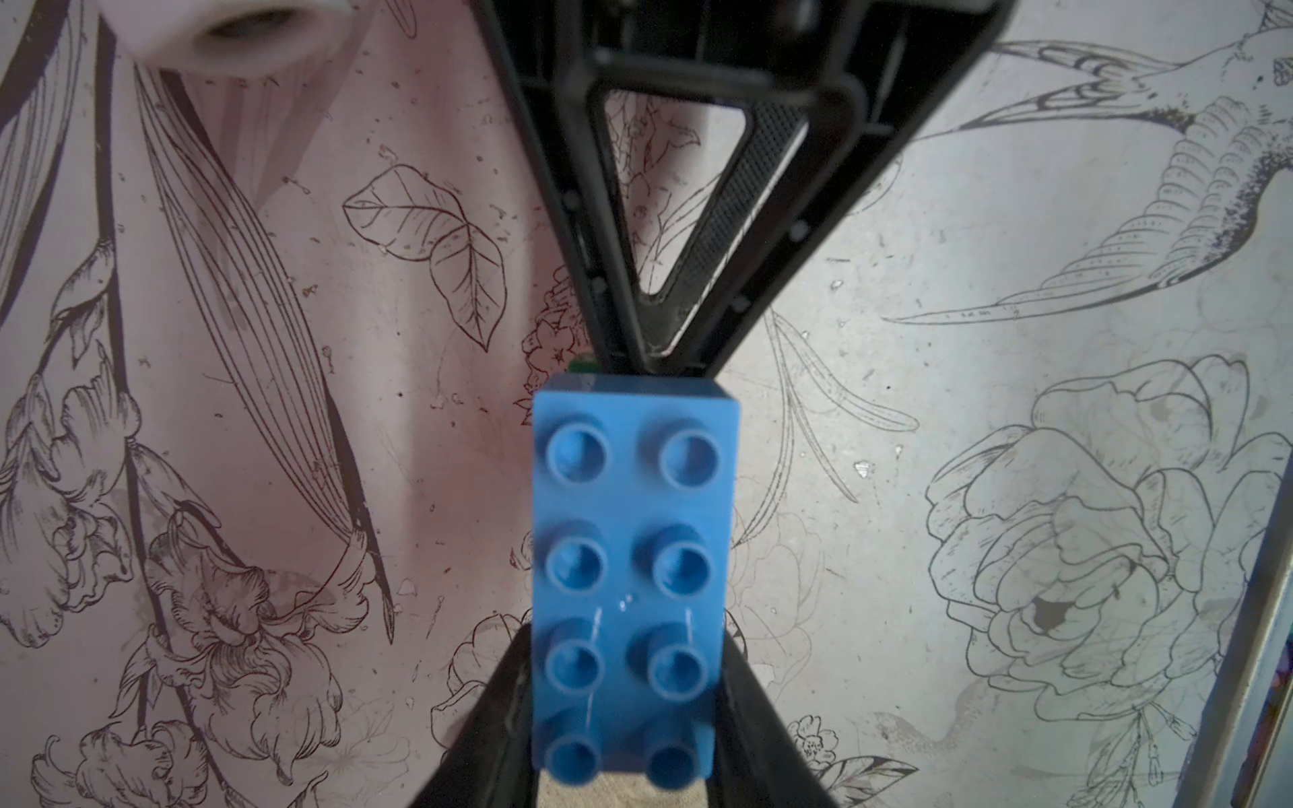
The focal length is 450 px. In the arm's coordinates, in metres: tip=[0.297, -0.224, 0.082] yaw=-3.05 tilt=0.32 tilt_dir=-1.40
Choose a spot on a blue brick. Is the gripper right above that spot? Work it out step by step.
Blue brick: pixel (634, 581)
Spot straight below the gripper: (626, 653)
Gap right in the picture ≈ 0.001 m
Gap up in the picture ≈ 0.024 m
Picture right, in the arm's axes = (cos(yaw), sin(yaw)) = (cos(-3.05), sin(-3.05)) = (-0.996, -0.091)
Picture up, in the arm's axes = (-sin(yaw), cos(yaw)) = (0.091, -0.996)
Move = gap right × picture right + gap up × picture up = 0.001 × (-0.996, -0.091) + 0.024 × (0.091, -0.996) = (0.001, -0.024) m
New position = tip + move = (0.297, -0.224) + (0.001, -0.024) = (0.298, -0.248) m
Length of the move = √(0.001² + (-0.024)²) = 0.024 m
Lined up (within 0.02 m)? 0.024 ≥ 0.02, so no
